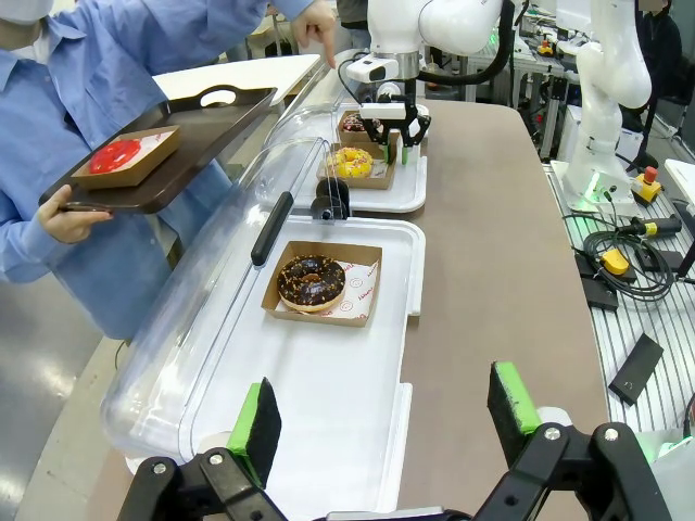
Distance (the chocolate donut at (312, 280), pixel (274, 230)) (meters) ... 0.185
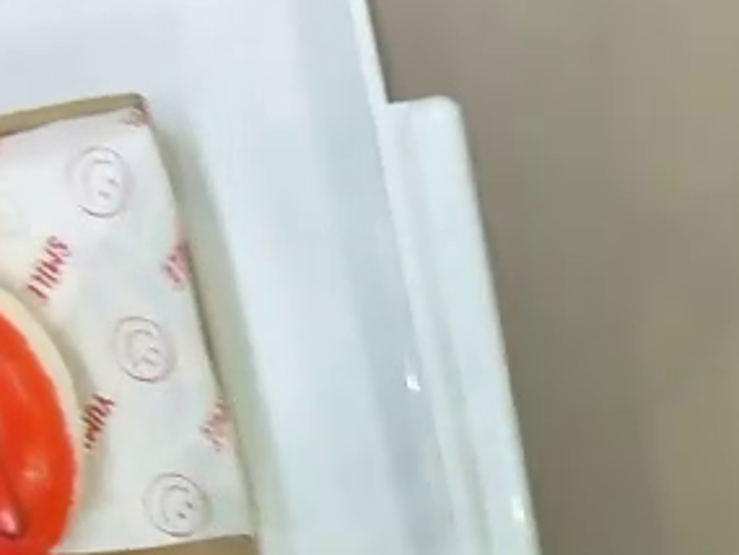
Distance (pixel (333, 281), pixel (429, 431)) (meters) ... 0.043
